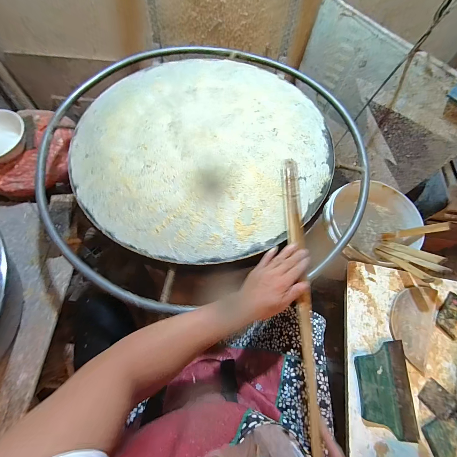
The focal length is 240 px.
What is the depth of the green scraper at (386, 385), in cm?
52.8
